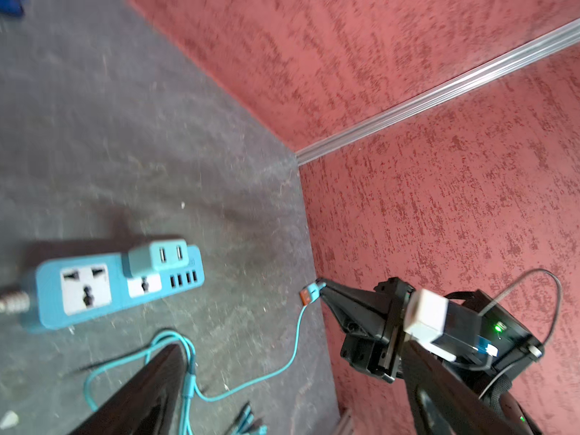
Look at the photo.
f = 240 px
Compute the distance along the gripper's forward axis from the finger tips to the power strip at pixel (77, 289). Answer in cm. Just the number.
9.3
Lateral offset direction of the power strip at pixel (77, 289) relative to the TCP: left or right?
left
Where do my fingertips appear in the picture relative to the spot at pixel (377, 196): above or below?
below
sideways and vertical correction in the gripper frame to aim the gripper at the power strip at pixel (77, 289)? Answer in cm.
left 17.7 / down 5.3
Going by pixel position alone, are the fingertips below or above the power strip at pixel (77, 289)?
below
